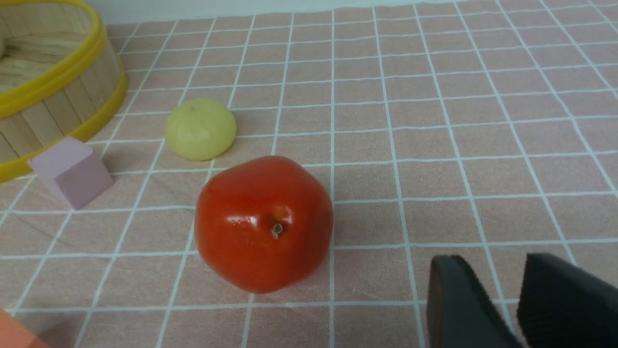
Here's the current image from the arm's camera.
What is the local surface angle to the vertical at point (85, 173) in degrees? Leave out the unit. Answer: 0
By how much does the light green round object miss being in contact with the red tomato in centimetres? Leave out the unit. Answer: 10
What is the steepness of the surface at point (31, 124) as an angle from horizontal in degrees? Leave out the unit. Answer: 88
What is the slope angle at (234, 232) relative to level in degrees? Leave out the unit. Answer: 57
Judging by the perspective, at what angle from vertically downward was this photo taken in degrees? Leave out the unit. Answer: 46
